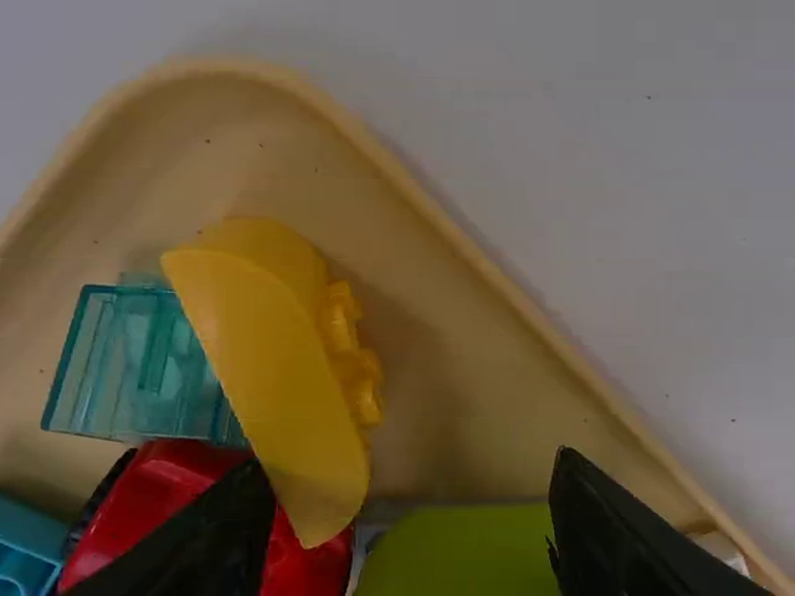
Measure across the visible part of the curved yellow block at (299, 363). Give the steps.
Actual size ≈ 6.0 cm
Edge pixels: (227, 220), (366, 495)
Size in pixels = sqrt((366 - 227)^2 + (495 - 220)^2) = 308 px
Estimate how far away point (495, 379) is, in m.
0.12
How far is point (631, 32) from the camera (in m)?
0.10
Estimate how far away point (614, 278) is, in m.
0.12
